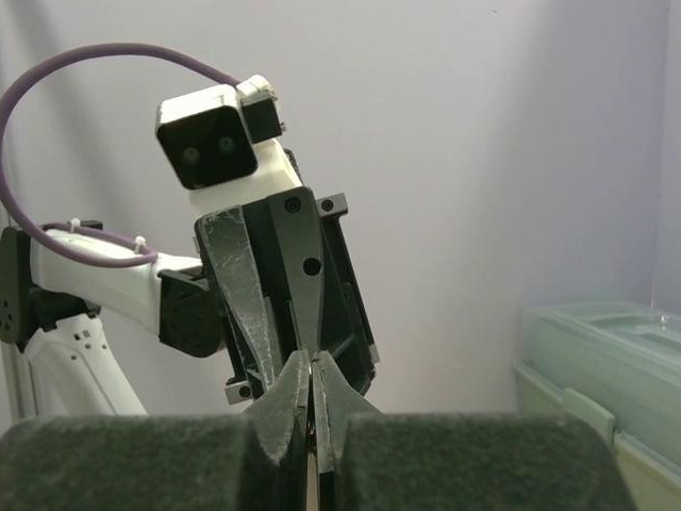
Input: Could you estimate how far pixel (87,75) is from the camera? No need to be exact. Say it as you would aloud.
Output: sixty-six centimetres
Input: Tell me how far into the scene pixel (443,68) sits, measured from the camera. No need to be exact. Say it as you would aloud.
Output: seventy-three centimetres
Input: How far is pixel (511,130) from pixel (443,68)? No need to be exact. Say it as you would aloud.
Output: fifteen centimetres
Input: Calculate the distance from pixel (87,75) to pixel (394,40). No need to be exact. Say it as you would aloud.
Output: forty-six centimetres
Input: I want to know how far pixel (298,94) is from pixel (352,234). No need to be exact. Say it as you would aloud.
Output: twenty-three centimetres
